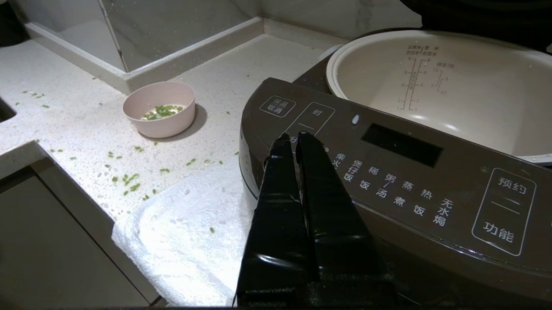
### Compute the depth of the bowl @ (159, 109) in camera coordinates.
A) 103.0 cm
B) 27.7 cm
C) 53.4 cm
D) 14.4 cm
C) 53.4 cm

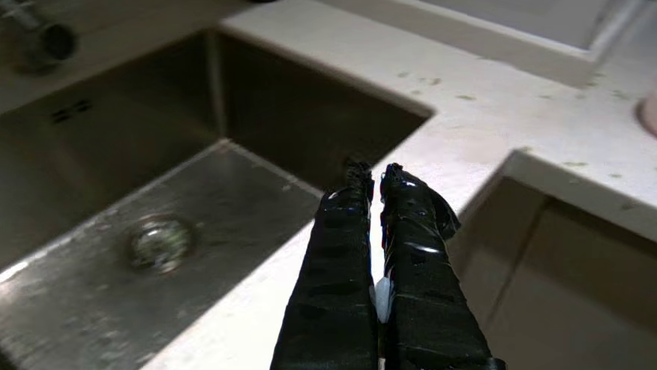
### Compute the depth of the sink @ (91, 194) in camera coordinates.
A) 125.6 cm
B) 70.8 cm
B) 70.8 cm

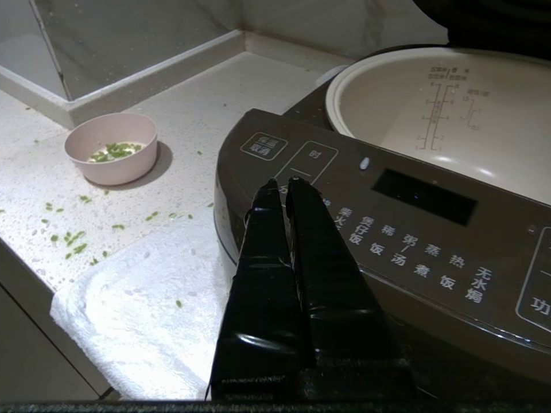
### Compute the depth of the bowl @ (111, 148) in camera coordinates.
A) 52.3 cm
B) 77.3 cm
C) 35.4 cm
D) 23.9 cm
A) 52.3 cm

